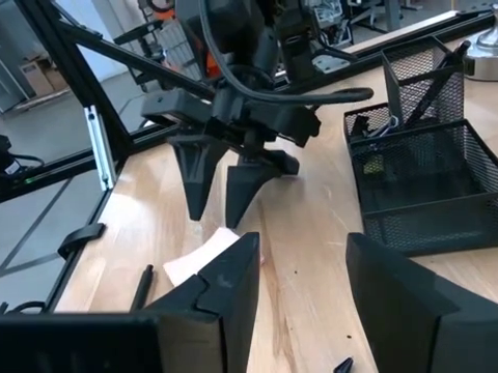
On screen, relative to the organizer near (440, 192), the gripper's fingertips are lower.
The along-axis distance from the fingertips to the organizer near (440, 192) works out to 7 inches.
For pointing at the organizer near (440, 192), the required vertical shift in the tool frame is down.
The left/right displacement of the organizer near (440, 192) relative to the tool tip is 6 inches to the right.
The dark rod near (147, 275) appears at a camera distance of 13 inches.
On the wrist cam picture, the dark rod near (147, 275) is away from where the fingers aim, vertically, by 6 inches down.
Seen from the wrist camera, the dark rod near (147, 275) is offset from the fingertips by 5 inches to the left.
